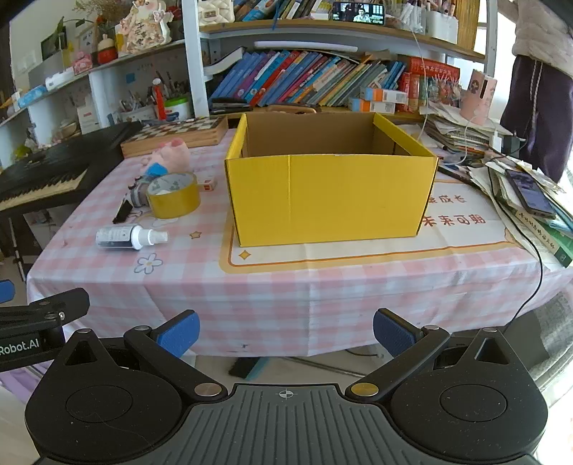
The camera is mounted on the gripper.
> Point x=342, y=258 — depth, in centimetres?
I'd say 31.6 centimetres.
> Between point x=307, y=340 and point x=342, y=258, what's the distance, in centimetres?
Roughly 13.8 centimetres.
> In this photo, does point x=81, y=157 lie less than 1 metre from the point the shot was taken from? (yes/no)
Yes.
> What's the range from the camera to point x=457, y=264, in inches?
The camera is 11.9 inches from point x=457, y=264.
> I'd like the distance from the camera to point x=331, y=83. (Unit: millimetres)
Its depth is about 729 millimetres.
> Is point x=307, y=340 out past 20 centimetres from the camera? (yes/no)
Yes.
